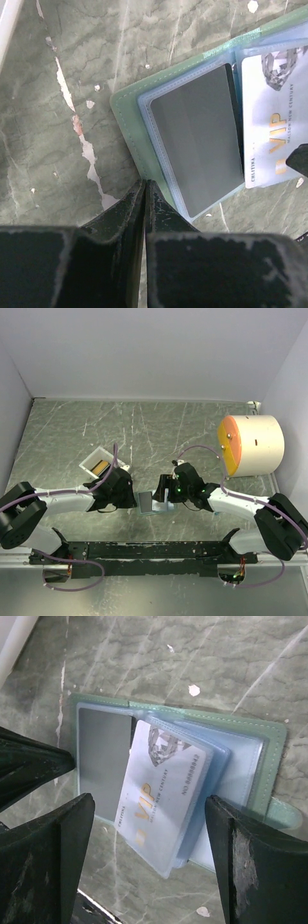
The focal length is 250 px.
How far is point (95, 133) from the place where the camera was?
0.430 feet

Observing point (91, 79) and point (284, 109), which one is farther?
point (284, 109)

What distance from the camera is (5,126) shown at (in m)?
0.112

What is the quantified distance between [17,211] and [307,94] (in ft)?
0.587

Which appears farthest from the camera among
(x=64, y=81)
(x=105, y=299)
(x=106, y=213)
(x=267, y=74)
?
(x=267, y=74)

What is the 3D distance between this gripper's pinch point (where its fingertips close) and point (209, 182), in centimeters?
3.6

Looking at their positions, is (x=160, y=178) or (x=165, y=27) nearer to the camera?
(x=165, y=27)

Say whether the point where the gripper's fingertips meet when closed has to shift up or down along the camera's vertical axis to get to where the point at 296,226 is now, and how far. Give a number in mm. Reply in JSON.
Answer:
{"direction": "down", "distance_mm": 54}

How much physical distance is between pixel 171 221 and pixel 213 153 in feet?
0.264

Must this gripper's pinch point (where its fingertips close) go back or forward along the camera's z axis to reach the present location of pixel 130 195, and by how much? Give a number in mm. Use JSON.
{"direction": "back", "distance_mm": 36}

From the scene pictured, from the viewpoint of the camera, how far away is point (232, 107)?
150 mm

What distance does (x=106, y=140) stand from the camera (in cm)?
13.5

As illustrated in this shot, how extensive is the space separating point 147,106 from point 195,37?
4.9 cm

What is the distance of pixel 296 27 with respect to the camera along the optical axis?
16.1 cm

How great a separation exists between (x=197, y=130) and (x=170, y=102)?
0.025m

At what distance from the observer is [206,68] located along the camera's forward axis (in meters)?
0.136

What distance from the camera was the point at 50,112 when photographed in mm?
119

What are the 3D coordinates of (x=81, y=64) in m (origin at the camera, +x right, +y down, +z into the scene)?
(-0.034, -0.042, 0.118)

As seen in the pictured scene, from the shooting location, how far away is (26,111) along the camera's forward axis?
0.114 metres

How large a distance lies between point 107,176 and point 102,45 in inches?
2.69

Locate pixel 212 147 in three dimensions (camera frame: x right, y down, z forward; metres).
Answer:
(0.036, -0.004, 0.154)

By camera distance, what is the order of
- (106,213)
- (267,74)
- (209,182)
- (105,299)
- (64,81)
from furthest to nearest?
(209,182) > (267,74) > (64,81) > (106,213) > (105,299)

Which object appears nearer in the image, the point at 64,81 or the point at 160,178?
the point at 64,81

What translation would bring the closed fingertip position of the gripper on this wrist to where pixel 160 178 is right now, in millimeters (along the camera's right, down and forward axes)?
(1, -5, 2)

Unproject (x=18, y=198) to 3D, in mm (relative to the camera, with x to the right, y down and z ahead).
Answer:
(-68, 22, 125)

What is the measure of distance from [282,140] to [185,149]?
0.222ft

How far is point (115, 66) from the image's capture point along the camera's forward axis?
4.90 inches
